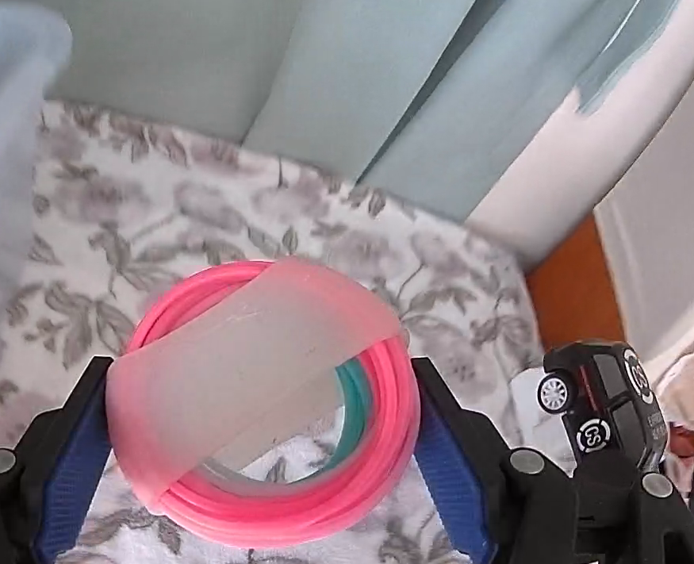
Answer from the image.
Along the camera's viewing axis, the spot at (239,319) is 96 millimetres out.
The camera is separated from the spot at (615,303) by 349 millimetres.
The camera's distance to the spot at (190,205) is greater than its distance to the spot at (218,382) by 284 millimetres.
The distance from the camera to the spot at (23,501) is 62 millimetres.
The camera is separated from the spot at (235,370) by 92 millimetres.
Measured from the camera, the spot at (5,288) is 251 millimetres away.
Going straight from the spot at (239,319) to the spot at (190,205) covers 305 millimetres.
